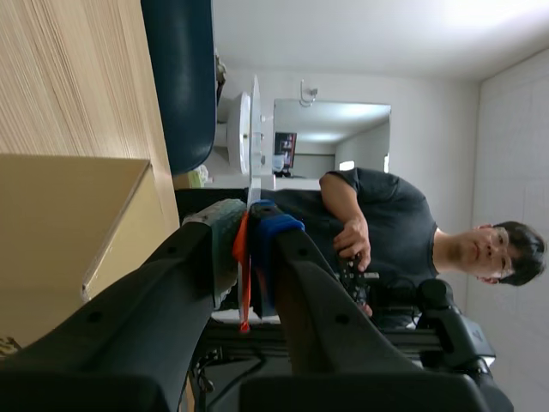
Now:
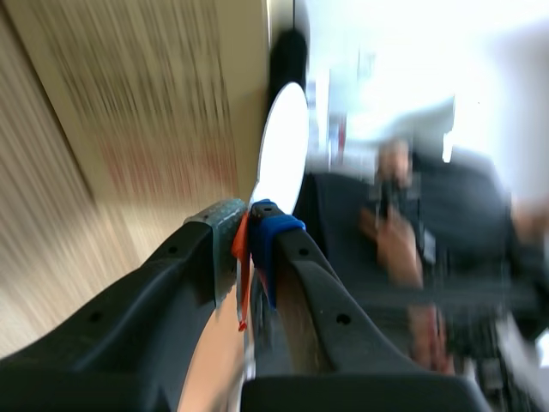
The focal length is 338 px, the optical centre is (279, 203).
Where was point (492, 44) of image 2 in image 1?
[420, 77]
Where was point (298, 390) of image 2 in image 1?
on the gripper
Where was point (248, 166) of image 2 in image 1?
out of view
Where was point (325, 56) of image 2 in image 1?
[269, 84]
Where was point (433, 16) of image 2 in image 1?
[366, 54]
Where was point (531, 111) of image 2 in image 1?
[454, 137]
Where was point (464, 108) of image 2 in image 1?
[398, 135]
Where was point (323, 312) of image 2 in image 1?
on the gripper
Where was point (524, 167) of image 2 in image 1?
[450, 188]
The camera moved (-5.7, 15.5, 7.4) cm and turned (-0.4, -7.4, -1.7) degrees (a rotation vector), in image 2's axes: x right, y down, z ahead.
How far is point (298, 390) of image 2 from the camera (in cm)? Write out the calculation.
In image 1: it moves with the camera, so can't triangulate
Depth by eye: about 4.1 cm
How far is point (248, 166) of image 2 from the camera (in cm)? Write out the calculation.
In image 1: out of view, so can't triangulate
Depth by eye: about 15.2 cm
